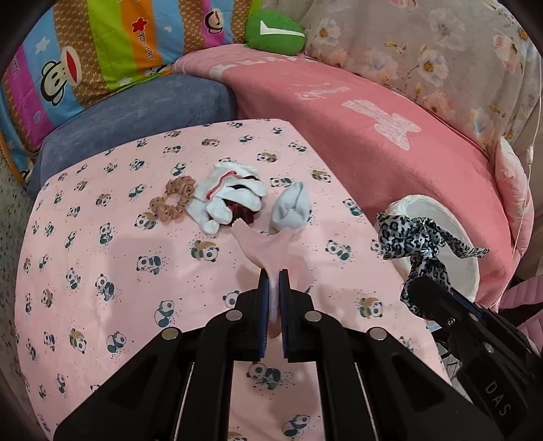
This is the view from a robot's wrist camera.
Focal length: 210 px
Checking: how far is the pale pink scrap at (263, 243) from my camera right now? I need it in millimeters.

151 mm

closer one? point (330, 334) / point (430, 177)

point (330, 334)

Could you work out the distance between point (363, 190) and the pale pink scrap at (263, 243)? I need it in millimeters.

404 mm

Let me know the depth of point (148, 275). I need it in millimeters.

207 mm

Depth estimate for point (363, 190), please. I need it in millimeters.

475 mm

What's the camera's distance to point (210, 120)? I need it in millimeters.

635 mm

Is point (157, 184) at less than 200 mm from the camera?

no

